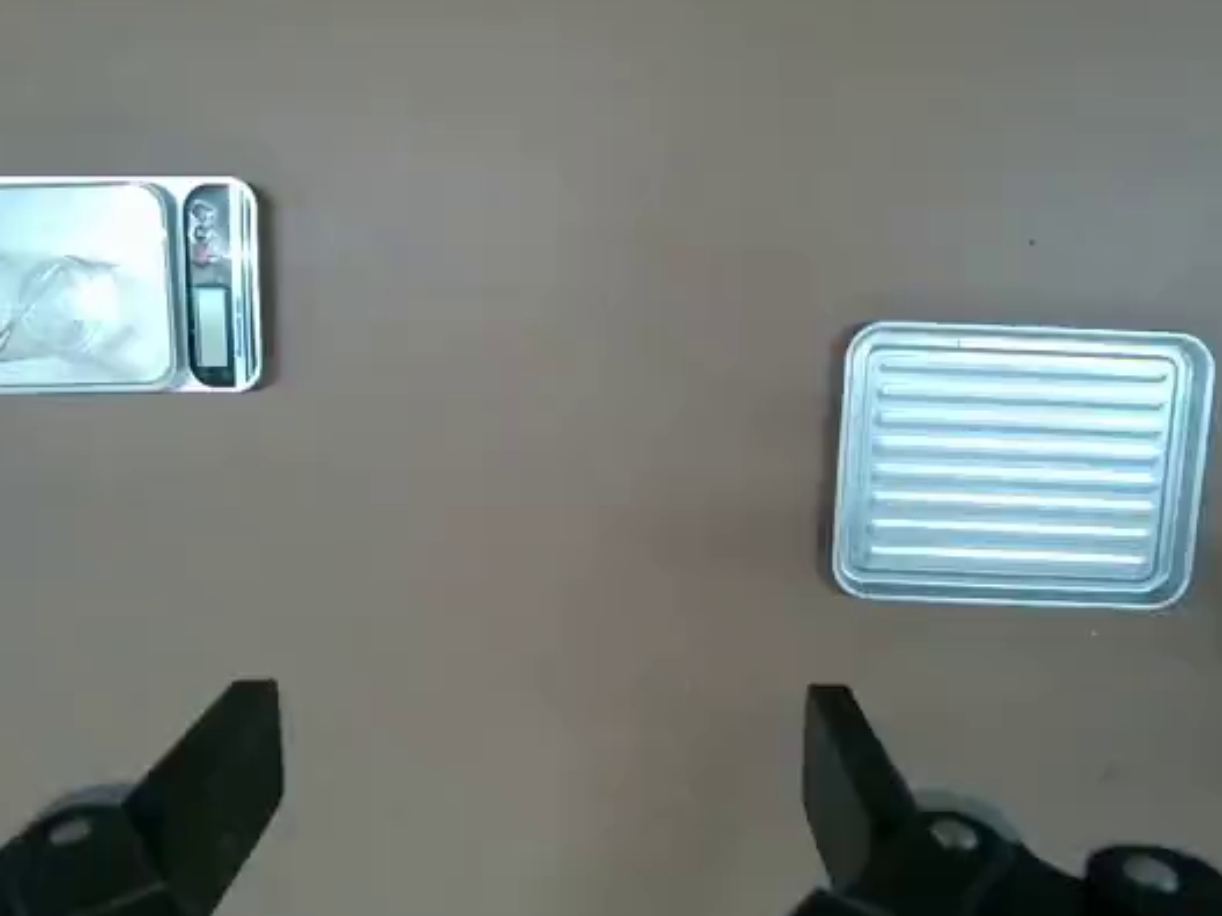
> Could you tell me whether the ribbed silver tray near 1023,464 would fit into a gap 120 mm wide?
No.
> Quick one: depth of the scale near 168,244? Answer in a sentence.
The camera is 617 mm from the scale near 168,244.
